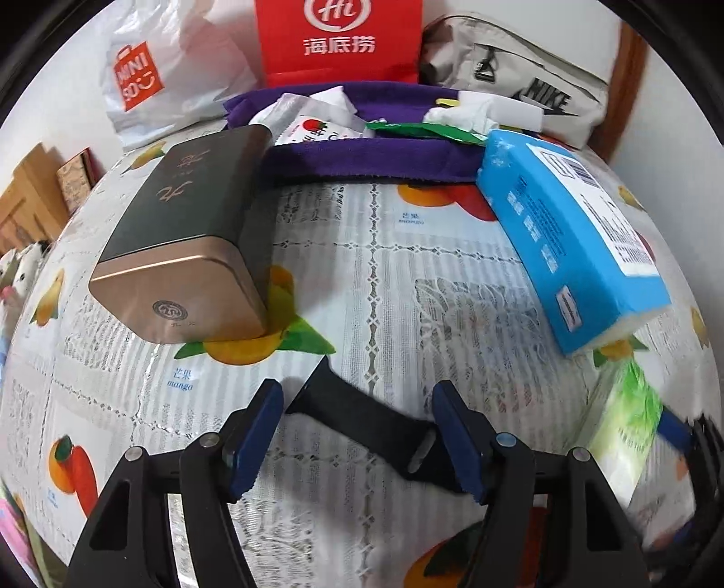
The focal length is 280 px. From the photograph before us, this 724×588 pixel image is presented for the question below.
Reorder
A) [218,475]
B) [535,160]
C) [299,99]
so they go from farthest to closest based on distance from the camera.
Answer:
[299,99], [535,160], [218,475]

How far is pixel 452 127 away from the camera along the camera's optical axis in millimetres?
187

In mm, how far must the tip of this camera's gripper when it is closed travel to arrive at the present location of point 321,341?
27

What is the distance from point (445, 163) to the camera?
0.177m

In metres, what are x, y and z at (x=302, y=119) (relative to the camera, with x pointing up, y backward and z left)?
(0.179, -0.206, 0.050)

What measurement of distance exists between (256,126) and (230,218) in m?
0.093

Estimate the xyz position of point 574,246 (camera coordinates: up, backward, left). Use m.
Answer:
(0.034, -0.106, -0.110)

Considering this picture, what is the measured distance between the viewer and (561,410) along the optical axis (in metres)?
0.112

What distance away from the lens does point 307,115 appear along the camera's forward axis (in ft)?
0.695

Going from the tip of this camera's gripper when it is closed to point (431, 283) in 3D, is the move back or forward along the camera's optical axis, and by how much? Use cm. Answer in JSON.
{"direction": "forward", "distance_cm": 2.1}

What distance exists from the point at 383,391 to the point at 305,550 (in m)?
0.082

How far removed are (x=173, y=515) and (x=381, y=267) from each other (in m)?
0.174

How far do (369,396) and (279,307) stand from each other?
6.6 cm

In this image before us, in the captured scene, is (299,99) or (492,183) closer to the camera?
(492,183)

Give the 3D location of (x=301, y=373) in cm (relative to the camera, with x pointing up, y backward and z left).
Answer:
(-2.7, -12.5, 2.6)

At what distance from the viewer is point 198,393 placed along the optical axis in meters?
0.117

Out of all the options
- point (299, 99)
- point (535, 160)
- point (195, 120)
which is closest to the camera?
point (535, 160)

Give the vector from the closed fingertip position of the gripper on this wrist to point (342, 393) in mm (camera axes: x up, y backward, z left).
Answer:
(-1, 11, 6)

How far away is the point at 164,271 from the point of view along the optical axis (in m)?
0.084

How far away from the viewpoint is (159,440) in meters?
0.102

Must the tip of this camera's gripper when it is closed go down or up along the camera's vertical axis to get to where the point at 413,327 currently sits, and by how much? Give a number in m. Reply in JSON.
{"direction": "up", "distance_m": 0.028}

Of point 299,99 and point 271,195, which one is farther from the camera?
point 299,99

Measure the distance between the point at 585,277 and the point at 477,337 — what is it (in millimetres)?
67

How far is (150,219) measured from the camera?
0.092 m

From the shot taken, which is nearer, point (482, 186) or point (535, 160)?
point (535, 160)

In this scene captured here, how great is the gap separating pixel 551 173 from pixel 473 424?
153 millimetres

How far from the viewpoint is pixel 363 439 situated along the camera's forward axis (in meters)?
0.110
